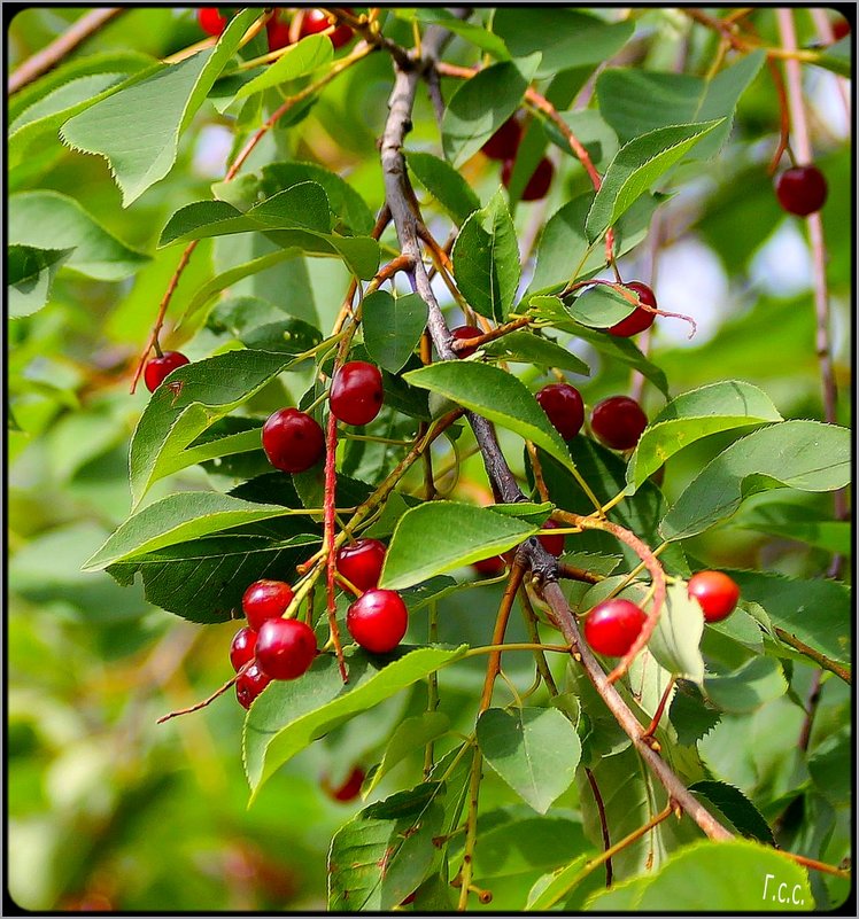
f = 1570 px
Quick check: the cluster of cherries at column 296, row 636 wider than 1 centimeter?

yes

